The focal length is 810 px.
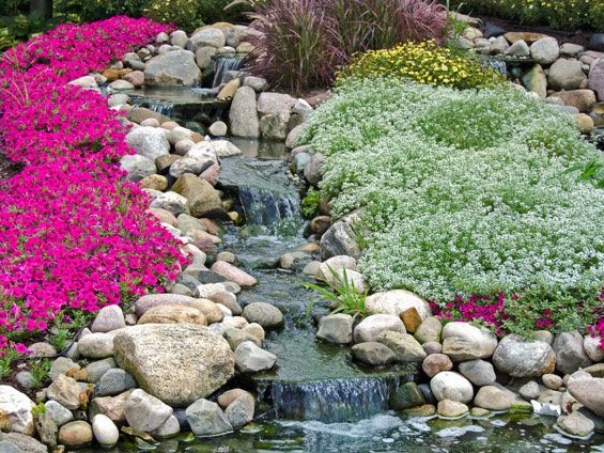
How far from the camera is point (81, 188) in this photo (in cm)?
840

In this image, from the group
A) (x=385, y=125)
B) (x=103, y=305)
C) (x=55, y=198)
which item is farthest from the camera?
(x=385, y=125)

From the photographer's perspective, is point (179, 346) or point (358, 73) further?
point (358, 73)

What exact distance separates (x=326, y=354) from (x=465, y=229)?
1791mm

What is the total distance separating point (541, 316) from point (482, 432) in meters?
1.22

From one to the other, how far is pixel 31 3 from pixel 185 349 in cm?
1257

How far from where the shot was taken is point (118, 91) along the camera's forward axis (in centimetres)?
1252

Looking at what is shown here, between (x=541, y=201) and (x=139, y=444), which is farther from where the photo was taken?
(x=541, y=201)

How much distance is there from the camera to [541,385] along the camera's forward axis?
20.6ft

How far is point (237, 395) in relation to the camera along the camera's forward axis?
5.92 meters

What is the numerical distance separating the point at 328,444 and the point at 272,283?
2.43 m

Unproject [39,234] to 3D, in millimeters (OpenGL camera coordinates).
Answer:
(-2332, -71, -7268)

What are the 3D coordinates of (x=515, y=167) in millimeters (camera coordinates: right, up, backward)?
(2250, 625, -8529)

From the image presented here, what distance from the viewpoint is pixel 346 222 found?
8157 millimetres

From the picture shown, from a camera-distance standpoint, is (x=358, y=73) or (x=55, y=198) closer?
(x=55, y=198)

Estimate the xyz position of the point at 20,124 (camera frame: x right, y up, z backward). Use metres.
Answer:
(-3.48, 1.26, -10.15)

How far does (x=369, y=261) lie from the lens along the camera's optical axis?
760cm

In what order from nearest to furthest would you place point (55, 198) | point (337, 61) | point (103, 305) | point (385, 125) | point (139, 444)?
point (139, 444) < point (103, 305) < point (55, 198) < point (385, 125) < point (337, 61)

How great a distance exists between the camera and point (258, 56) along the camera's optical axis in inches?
504

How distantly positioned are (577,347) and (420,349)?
1.20 meters

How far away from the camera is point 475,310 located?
6.68m

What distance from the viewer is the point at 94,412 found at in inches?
225

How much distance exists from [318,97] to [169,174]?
2.87 m
